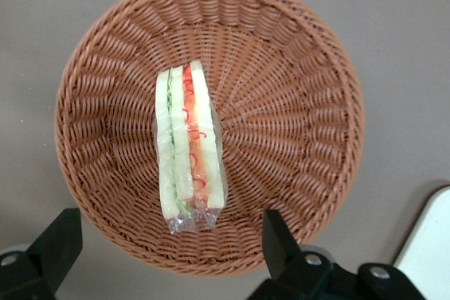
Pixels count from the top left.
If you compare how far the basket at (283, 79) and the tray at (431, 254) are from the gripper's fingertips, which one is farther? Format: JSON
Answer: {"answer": "tray"}
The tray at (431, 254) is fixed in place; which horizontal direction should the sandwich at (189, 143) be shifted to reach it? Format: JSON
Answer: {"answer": "right"}
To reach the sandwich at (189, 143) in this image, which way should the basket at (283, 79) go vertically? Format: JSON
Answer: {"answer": "down"}
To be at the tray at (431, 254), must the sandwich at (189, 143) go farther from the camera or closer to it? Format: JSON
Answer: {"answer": "farther"}
